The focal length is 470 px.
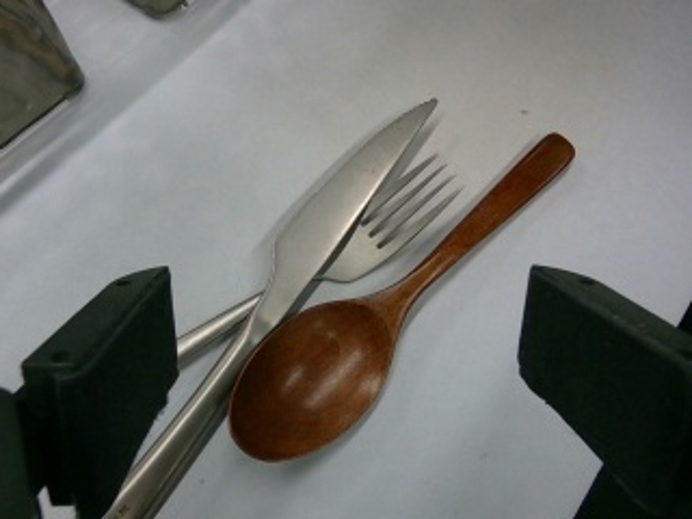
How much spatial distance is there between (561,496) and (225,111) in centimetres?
20.1

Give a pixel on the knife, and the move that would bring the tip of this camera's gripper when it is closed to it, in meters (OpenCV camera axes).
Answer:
[318, 247], offset (-0.012, -0.012, 0.068)

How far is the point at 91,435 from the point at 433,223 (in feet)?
0.52

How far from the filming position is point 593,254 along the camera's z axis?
0.661 feet

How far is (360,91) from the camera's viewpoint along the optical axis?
0.717 feet

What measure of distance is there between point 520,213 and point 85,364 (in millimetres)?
183

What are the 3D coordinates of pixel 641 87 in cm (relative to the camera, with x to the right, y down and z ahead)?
(14.1, -8.3, 23.5)

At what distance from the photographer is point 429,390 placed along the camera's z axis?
0.17 m

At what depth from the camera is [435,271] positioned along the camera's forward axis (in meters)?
0.18

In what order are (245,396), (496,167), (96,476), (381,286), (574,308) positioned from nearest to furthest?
1. (96,476)
2. (574,308)
3. (245,396)
4. (381,286)
5. (496,167)

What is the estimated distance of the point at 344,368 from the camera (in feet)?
0.54

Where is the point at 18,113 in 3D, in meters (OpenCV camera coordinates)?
(-0.135, -0.060, 0.183)

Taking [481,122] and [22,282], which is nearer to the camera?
[22,282]

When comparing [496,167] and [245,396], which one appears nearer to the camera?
[245,396]

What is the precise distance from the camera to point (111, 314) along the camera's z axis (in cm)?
7.5

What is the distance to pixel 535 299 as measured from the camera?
3.79 inches

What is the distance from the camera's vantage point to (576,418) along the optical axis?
3.41 inches

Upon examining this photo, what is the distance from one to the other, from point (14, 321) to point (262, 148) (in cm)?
12.0
